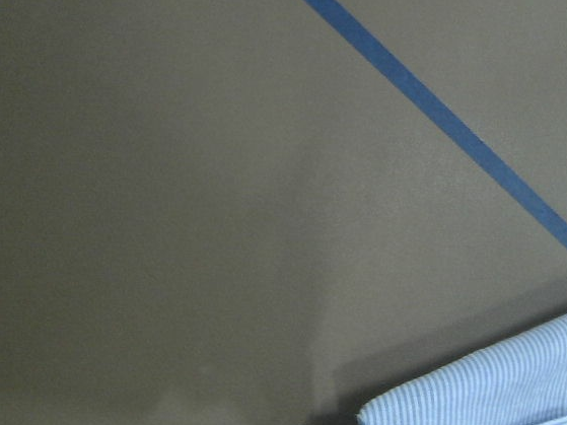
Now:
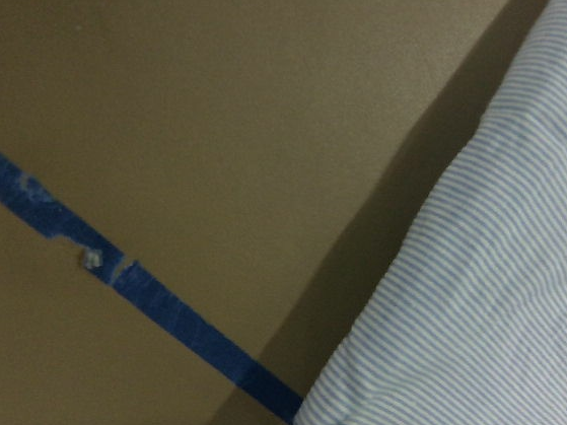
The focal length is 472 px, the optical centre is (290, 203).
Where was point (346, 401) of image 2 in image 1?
out of view
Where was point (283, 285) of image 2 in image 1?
out of view
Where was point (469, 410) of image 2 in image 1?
out of view
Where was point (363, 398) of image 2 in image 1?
out of view
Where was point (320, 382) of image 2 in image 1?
out of view
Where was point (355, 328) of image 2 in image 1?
out of view
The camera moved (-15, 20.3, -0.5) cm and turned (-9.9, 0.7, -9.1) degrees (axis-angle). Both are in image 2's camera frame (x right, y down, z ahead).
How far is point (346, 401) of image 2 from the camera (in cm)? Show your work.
Match in image 1: out of view, so can't triangulate
Depth by eye ≈ 15.2 cm
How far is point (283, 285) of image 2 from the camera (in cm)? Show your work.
Match in image 1: out of view, so can't triangulate
Depth by eye ≈ 15.9 cm
